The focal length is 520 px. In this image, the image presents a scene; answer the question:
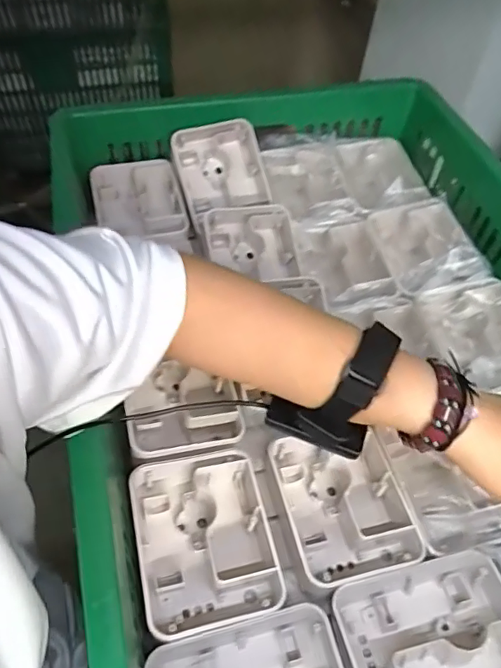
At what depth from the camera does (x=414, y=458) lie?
0.483m

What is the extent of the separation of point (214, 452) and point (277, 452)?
2.57 inches

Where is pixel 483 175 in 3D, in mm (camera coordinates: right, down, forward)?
(263, -179, 593)

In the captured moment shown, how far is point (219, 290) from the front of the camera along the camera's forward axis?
1.052 ft

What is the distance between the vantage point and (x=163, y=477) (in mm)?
442

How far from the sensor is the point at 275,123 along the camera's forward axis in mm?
650

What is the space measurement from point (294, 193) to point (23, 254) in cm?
48.6

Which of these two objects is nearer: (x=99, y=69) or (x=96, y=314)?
(x=96, y=314)

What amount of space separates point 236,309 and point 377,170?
461mm

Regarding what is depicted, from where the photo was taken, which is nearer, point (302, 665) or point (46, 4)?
point (302, 665)

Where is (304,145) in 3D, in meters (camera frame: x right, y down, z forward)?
(0.069, -0.242, 0.672)

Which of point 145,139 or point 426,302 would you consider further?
point 145,139

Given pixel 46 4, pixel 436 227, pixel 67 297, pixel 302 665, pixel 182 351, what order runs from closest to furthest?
pixel 67 297
pixel 182 351
pixel 302 665
pixel 436 227
pixel 46 4

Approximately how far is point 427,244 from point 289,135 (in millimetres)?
224

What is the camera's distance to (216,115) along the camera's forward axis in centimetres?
60.0

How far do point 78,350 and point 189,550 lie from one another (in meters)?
0.227

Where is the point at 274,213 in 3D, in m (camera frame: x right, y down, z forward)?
(0.027, -0.133, 0.580)

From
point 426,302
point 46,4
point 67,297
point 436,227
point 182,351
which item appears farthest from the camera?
point 46,4

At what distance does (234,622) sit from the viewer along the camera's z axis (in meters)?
0.361

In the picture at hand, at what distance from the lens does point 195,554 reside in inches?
16.33

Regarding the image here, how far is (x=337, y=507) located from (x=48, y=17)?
4.281 ft

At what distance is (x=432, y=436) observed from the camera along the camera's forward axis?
30.5 cm

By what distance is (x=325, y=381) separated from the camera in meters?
0.328
